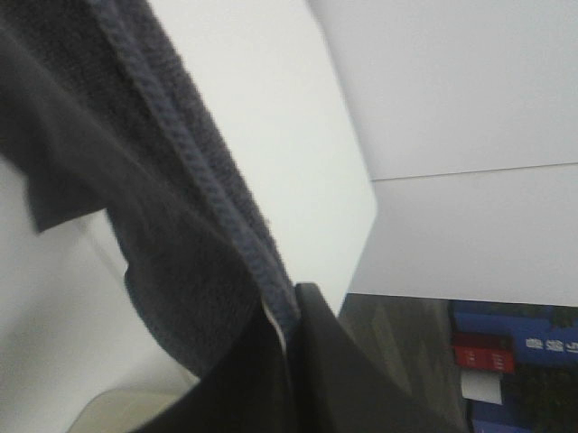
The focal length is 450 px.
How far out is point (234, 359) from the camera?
0.266 feet

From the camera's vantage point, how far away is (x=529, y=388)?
9.859 ft

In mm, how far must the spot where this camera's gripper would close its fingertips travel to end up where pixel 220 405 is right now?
55

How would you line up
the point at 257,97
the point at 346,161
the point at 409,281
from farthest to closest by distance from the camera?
the point at 409,281 → the point at 346,161 → the point at 257,97

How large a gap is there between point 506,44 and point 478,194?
27.4 centimetres

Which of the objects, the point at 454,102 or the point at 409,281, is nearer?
the point at 454,102

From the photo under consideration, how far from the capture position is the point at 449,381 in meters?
3.42

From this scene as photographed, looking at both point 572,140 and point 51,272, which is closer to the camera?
point 51,272

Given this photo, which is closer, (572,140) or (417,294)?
(572,140)

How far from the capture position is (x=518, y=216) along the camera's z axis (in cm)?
81.9

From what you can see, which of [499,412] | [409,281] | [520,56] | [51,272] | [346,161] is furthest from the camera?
[499,412]

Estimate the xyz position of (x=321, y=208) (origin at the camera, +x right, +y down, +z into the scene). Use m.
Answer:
(0.050, 0.012, 0.685)

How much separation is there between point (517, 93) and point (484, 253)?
34.6 cm

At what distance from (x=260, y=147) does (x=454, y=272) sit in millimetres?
601

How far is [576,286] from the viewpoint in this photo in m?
0.88

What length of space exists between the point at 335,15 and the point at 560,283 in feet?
2.18

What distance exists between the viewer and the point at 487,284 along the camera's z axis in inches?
37.42

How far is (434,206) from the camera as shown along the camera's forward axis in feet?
2.83

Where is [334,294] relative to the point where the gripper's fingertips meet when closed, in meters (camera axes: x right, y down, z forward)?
(0.071, 0.115, 0.587)

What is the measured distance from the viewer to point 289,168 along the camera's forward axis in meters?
0.61

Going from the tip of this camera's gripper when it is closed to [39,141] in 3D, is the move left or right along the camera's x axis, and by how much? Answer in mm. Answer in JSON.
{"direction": "left", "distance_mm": 163}

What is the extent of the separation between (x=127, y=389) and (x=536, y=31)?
2.130 feet

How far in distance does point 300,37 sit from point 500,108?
328mm

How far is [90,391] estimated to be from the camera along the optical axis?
33.7 cm

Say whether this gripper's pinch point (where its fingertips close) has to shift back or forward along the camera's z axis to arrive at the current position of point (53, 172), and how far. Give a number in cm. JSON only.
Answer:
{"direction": "forward", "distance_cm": 18.7}

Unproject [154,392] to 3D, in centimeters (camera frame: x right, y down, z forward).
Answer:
(-11.4, 16.4, 38.8)

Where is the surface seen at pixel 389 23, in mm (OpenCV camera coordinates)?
(150, -266, 679)
